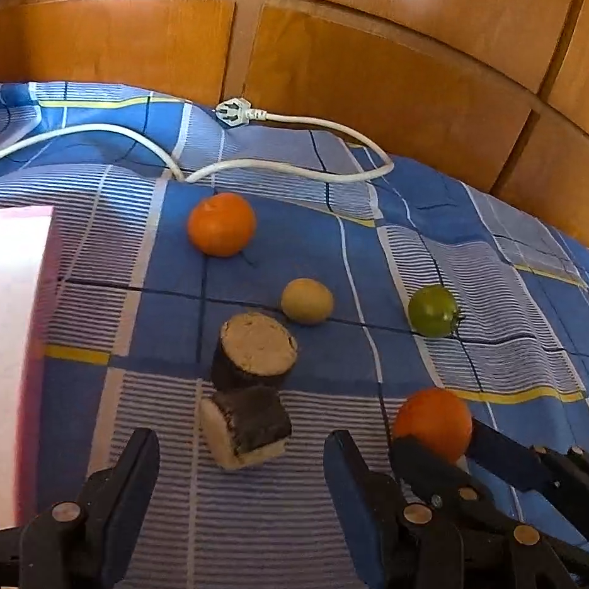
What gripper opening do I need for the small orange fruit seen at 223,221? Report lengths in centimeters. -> 4.1 cm
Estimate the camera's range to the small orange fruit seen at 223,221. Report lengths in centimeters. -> 21.7 cm
